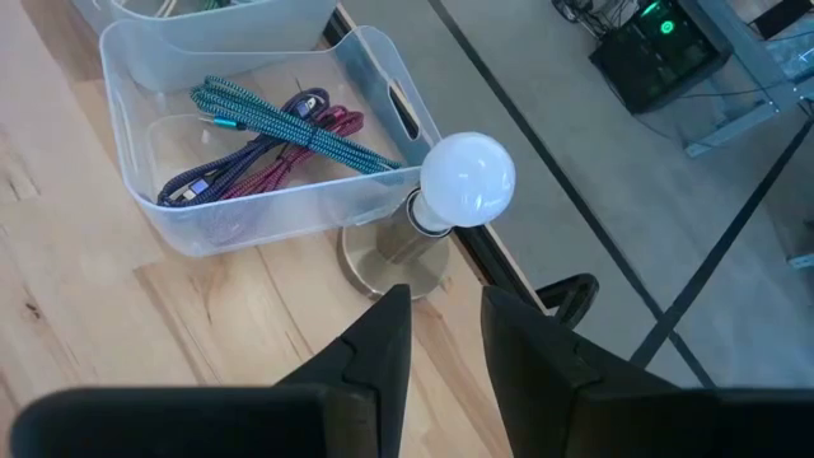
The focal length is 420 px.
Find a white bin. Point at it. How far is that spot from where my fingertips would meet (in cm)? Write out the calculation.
Where the fingertips would meet: at (450, 301), depth ~ 10.9 cm
White bin: at (335, 197), depth ~ 27.4 cm
Ahead = object depth - fingertip depth = 27.4 - 10.9 = 16.5 cm
Right of the fingertips ~ -6.0 cm
Down from the fingertips ~ -4.0 cm
Distance = sqrt(ahead**2 + right**2 + down**2) = sqrt(16.5**2 + (-6.0)**2 + (-4.0)**2) = 18.0 cm
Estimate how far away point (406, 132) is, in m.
0.35
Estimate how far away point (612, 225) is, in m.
1.95
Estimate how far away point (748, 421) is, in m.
0.04
